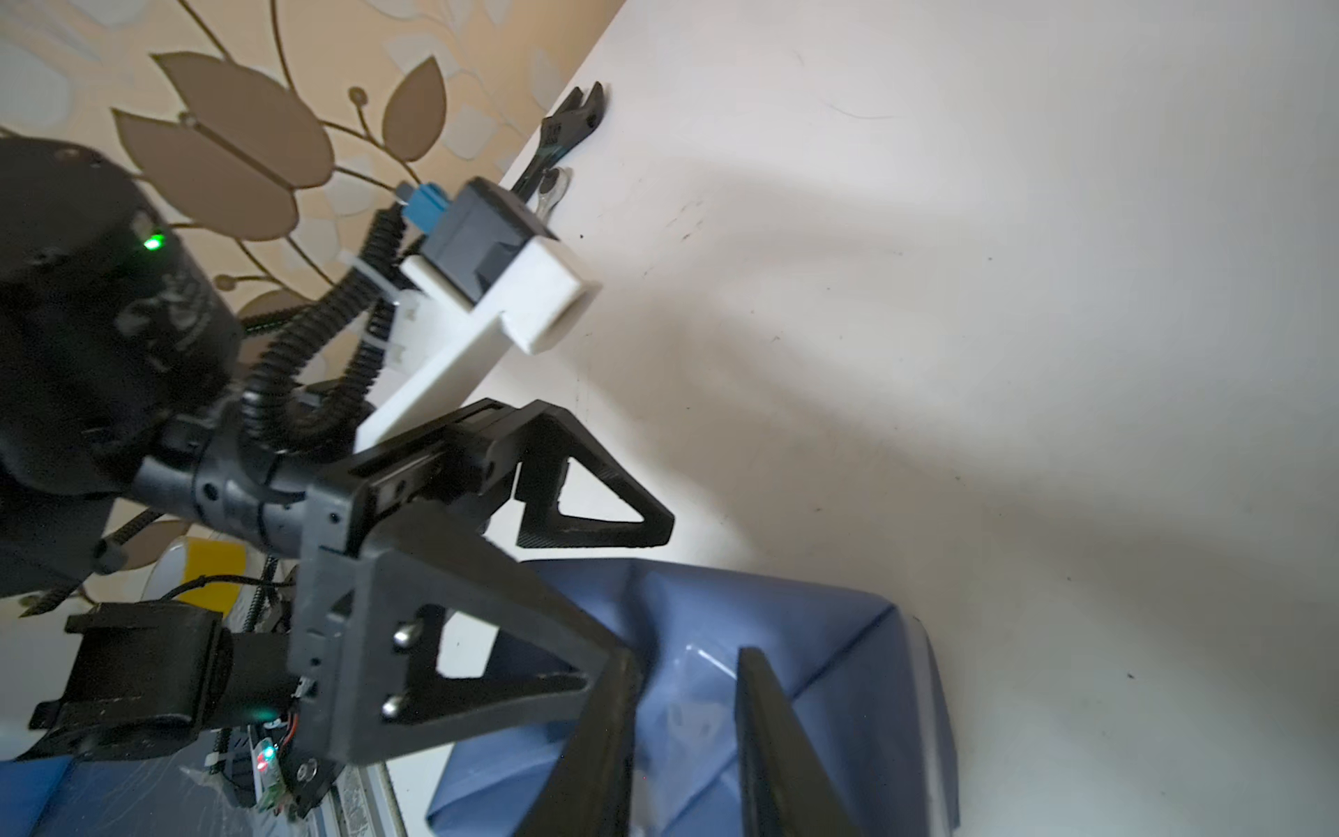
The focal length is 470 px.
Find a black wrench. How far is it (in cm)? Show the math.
Position in the image: (579, 117)
Edge pixels: (519, 177), (603, 89)
Span in pixels = sqrt((603 - 519)^2 + (177 - 89)^2) = 122 px
Physical span: about 12.8 cm
Depth = focal length * physical span / span in pixels = 470 * 12.8 / 122 = 49.3 cm
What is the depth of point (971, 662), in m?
0.204
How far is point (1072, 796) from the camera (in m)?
0.176
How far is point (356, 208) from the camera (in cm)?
55.0
